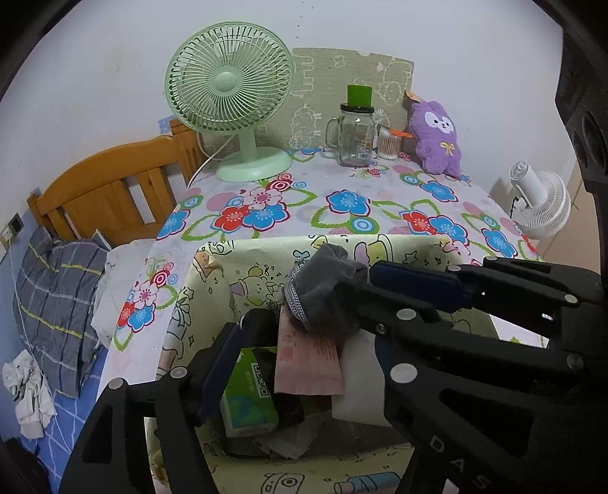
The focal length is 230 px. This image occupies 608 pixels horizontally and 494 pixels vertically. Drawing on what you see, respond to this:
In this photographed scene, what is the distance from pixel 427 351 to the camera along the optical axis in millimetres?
60

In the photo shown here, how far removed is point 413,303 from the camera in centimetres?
8.1

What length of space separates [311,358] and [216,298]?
3.20 inches

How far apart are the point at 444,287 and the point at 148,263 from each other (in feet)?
1.160

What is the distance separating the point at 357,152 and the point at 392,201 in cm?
15.5

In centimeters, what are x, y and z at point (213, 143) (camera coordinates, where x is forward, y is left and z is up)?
(53.6, 25.3, 33.2)

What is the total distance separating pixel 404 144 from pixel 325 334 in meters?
0.624

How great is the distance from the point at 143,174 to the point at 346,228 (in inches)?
24.18

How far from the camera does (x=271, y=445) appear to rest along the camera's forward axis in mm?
122

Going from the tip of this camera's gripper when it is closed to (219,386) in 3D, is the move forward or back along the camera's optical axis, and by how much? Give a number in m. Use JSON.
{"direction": "back", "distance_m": 0.054}

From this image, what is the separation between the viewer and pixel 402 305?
0.273 feet

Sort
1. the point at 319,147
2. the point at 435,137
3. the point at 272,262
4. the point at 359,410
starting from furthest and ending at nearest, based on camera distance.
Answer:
the point at 319,147 > the point at 435,137 > the point at 272,262 > the point at 359,410

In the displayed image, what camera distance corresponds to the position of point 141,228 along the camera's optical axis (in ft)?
2.182

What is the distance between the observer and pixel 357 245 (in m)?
0.164

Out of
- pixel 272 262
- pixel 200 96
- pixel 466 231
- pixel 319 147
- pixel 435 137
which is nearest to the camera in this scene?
pixel 272 262

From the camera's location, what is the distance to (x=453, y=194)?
1.363 feet

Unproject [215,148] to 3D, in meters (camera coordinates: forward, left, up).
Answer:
(0.547, 0.248, 0.320)

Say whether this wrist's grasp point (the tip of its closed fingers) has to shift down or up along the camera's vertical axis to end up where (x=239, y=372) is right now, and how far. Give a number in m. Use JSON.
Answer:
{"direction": "down", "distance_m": 0.028}

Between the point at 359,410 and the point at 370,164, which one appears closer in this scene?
the point at 359,410

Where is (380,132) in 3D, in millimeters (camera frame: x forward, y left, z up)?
(502, -186, 338)

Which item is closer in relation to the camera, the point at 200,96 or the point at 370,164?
the point at 200,96

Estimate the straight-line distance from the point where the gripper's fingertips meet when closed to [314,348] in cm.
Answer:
2.1

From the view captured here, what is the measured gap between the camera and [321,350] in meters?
0.140

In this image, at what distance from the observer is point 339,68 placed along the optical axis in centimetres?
41.8

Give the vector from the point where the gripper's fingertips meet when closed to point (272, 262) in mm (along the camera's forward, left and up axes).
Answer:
(39, 24, 37)

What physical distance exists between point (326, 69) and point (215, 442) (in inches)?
26.81

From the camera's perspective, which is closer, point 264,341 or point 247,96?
point 264,341
